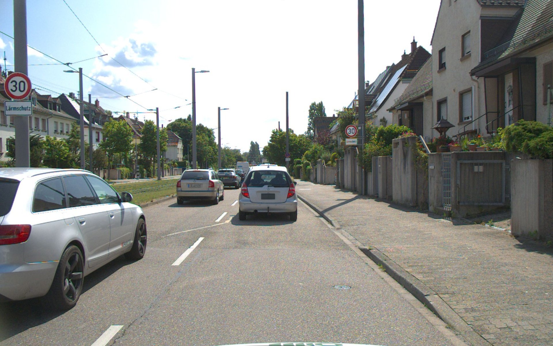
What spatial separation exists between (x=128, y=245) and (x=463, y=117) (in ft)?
63.1

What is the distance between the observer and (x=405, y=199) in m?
17.2

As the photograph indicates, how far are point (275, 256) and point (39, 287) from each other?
14.5ft

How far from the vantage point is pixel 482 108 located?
67.5ft

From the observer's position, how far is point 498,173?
41.3 ft

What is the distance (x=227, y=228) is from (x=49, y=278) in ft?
24.2

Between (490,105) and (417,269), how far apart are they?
48.0ft

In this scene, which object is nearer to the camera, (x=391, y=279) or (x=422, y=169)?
(x=391, y=279)

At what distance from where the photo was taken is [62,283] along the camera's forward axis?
15.8ft

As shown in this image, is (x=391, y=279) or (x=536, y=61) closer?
(x=391, y=279)

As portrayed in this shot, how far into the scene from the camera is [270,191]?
13.1 m

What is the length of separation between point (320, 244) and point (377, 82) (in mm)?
48221

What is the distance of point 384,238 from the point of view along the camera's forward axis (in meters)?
10.2

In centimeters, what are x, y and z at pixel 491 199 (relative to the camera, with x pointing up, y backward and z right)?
(-76, -1261, 570)

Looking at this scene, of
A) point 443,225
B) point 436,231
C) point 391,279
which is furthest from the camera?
point 443,225

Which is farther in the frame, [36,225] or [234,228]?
[234,228]

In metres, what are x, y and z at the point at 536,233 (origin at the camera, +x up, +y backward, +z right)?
(-1.13, -8.74, 4.80)

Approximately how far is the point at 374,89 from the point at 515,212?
143 feet

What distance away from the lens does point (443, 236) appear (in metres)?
9.71

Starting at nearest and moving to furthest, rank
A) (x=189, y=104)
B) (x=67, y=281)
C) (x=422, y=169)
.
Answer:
(x=67, y=281), (x=422, y=169), (x=189, y=104)

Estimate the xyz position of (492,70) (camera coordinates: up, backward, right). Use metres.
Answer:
(3.64, -17.90, 8.16)

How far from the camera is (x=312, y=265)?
7.39 metres

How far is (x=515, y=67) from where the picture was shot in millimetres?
17316
